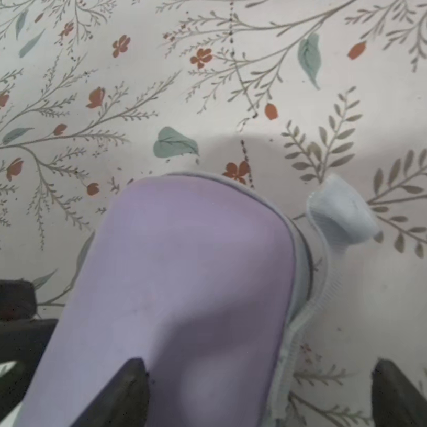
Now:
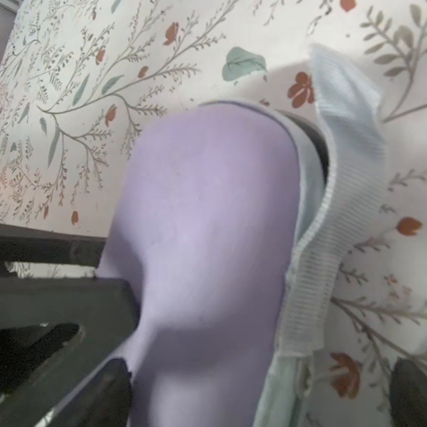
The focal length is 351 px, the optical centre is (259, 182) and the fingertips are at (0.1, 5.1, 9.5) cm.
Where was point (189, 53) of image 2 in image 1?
[116, 121]
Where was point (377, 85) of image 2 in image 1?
[294, 185]
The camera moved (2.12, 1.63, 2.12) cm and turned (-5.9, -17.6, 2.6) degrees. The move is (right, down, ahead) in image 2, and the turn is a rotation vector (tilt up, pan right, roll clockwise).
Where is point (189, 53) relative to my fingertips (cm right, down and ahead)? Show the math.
Match in image 1: (116, 121)
Lens distortion: small, but non-square pixels can throw off triangulation
Depth by eye ≈ 21.4 cm
Right of the camera ≈ -4.3 cm
Down from the camera ≈ -7.3 cm
Offset = (right, down, depth) − fingertips = (-4.3, -7.3, 21.4) − (0.1, 5.1, 9.5) = (-4.4, -12.4, 11.9) cm
If I closed now, would that point be between the fingertips? no
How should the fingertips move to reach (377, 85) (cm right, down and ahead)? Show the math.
Match in image 1: (294, 185)
Lens distortion: small, but non-square pixels can throw off triangulation
Depth by eye ≈ 12.7 cm
Right of the camera ≈ 4.2 cm
Down from the camera ≈ -3.3 cm
Offset = (right, down, depth) − fingertips = (4.2, -3.3, 12.7) − (0.1, 5.1, 9.5) = (4.1, -8.4, 3.2) cm
If I closed now, would that point be between the fingertips? no
